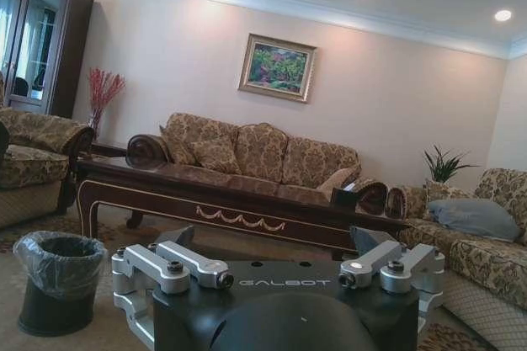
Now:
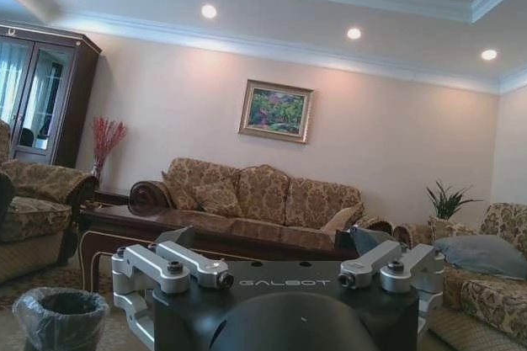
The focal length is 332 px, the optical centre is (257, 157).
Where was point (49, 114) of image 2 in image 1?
[43, 63]
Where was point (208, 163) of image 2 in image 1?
[206, 119]
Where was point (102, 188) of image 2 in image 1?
[99, 141]
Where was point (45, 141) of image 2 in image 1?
[41, 92]
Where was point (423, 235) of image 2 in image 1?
[417, 196]
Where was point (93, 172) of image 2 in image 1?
[90, 124]
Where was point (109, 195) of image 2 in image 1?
[107, 148]
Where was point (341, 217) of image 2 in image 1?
[338, 177]
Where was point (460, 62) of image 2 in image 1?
[471, 23]
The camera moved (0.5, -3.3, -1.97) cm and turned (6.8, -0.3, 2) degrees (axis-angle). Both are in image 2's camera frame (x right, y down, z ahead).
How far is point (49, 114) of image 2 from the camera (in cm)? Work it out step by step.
Same point in image 1: (43, 63)
Lens distortion: small
Corrected for the turn = (43, 63) rotated by (-6.8, 0.3, -2) degrees = (48, 112)
Parallax in y = 112 - 114 = -2 px, too small to triangulate
Estimated depth ≈ 347.4 cm
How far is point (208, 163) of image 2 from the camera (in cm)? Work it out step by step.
Same point in image 1: (206, 119)
Lens distortion: small
Corrected for the turn = (206, 119) rotated by (-6.8, 0.3, -2) degrees = (207, 160)
Parallax in y = 160 - 163 = -3 px, too small to triangulate
Estimated depth ≈ 352.0 cm
